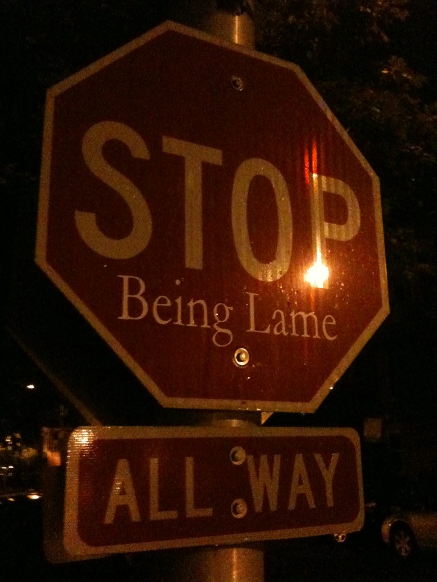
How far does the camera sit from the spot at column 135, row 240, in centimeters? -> 150.2 centimeters
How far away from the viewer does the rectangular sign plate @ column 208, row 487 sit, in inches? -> 56.6 inches
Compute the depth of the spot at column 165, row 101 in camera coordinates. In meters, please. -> 1.632 meters
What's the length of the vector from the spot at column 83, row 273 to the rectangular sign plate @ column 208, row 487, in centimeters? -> 33.9 centimeters
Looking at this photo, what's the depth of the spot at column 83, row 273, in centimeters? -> 144.2 centimeters
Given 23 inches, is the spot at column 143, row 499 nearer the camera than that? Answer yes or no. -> No
